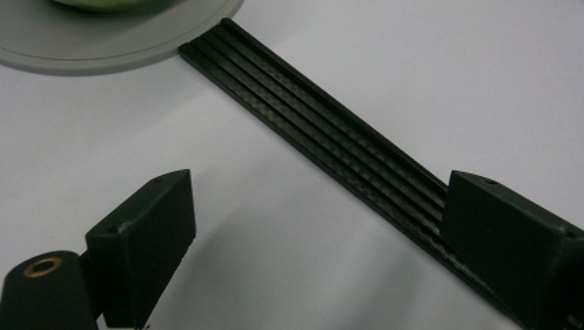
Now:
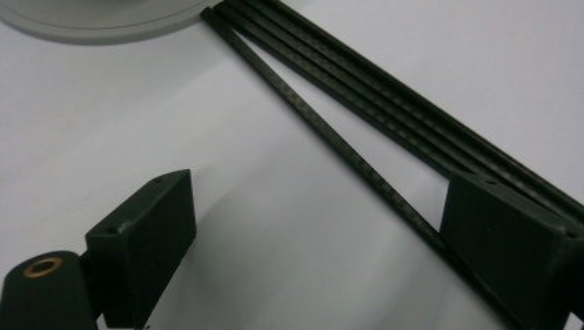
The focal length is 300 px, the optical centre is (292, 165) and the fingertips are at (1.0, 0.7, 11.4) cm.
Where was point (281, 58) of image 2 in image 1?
[254, 96]
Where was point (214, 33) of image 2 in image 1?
[192, 66]
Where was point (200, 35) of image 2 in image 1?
[178, 67]
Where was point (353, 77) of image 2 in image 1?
[322, 118]
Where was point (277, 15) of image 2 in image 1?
[251, 53]
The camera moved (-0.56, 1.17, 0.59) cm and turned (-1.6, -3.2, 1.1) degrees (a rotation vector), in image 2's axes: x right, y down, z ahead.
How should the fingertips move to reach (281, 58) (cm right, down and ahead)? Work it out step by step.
Match in image 1: (254, 96)
Lens distortion: small
Corrected for the turn = (254, 96) rotated by (1.6, 3.2, -1.1) degrees = (269, 88)
Disparity in y = 88 - 58 = 30 px
Pixels from centre = 88 - 165 = -77 px
Depth = (focal length × move down - pixels from centre × move ahead) / disparity = (300 × 1.17 - (-77) × 0.59) / 30 = (351 - (-45.43)) / 30 = 396.43 / 30 = 13.2 cm
Right of the camera = (x - centre x) × depth / focal length = (281 - 292) × 13.2 / 300 = -0.5 cm
Down from the camera = (y - centre y) × depth / focal length = (58 - 165) × 13.2 / 300 = -4.7 cm
Offset = (right, down, depth) - fingertips = (-0.5, -4.7, 13.2) - (1.0, 0.7, 11.4) = (-1.5, -5.4, 1.8) cm
Between the fingers? no
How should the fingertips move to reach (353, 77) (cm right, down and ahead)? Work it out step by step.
Match in image 1: (322, 118)
Lens distortion: small
Corrected for the turn = (322, 118) rotated by (1.6, 3.2, -1.1) degrees = (338, 108)
Disparity in y = 108 - 77 = 31 px
Pixels from centre = 108 - 165 = -57 px
Depth = (focal length × move down - pixels from centre × move ahead) / disparity = (300 × 1.17 - (-57) × 0.59) / 31 = (351 - (-33.63)) / 31 = 384.63 / 31 = 12.4 cm
Right of the camera = (x - centre x) × depth / focal length = (353 - 292) × 12.4 / 300 = 2.5 cm
Down from the camera = (y - centre y) × depth / focal length = (77 - 165) × 12.4 / 300 = -3.6 cm
Offset = (right, down, depth) - fingertips = (2.5, -3.6, 12.4) - (1.0, 0.7, 11.4) = (1.5, -4.3, 1.0) cm
Between the fingers? no
